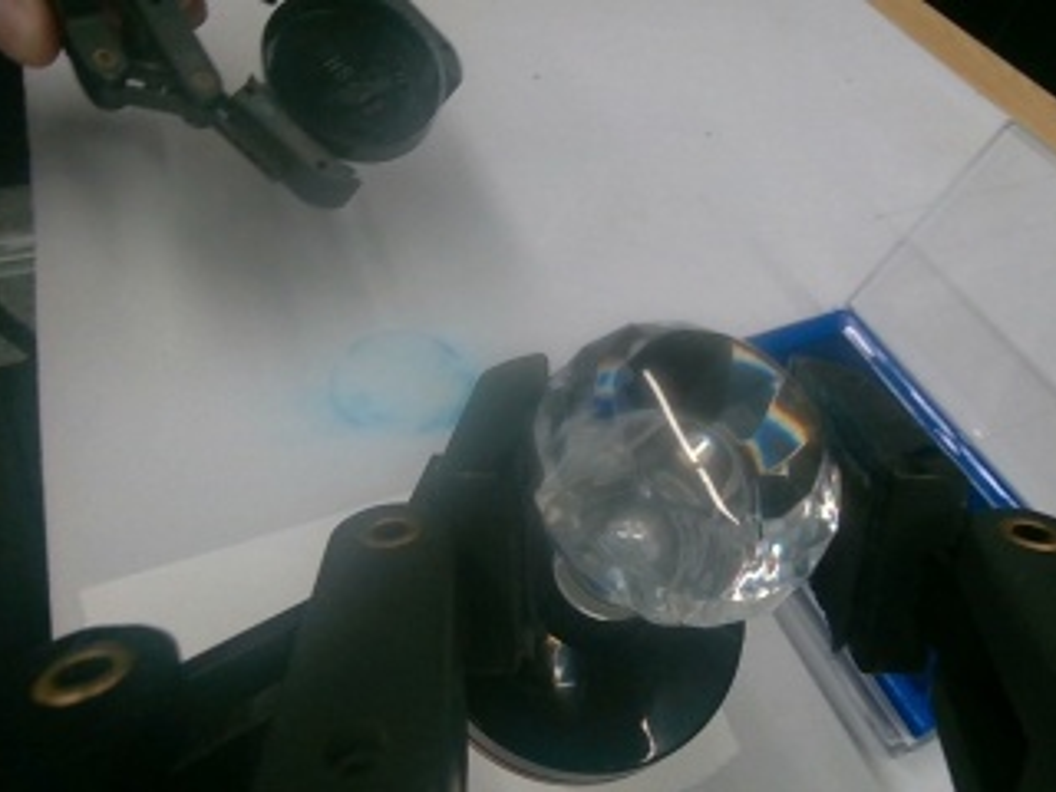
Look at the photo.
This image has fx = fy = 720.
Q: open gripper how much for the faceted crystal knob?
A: 0.034 metres.
